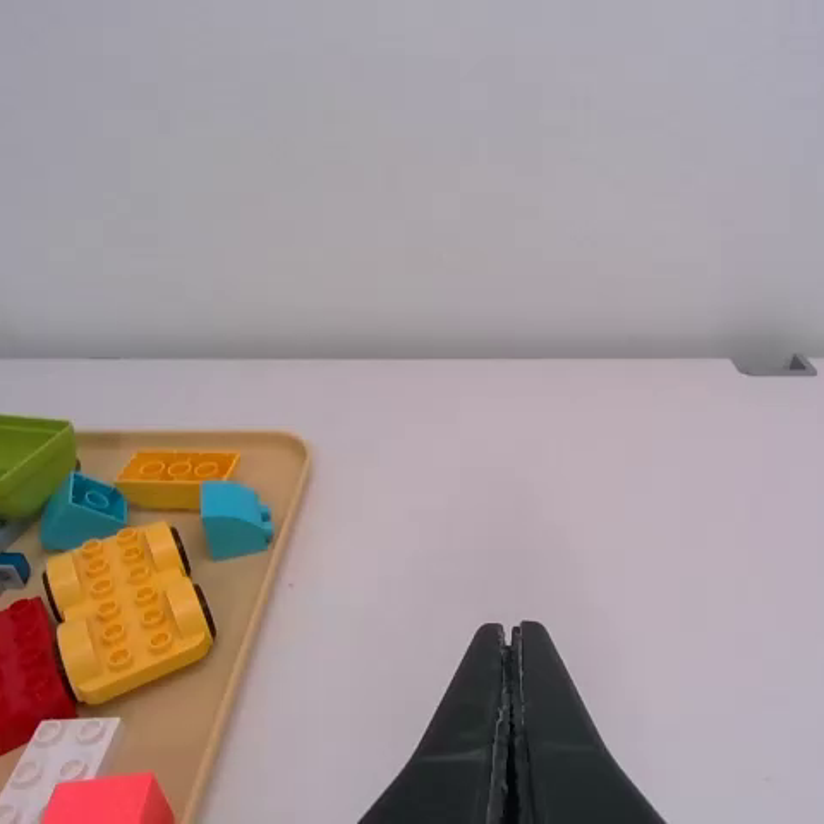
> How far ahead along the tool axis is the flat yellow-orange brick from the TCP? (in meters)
0.265 m.
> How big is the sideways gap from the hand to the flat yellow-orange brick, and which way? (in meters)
Left by 0.189 m.
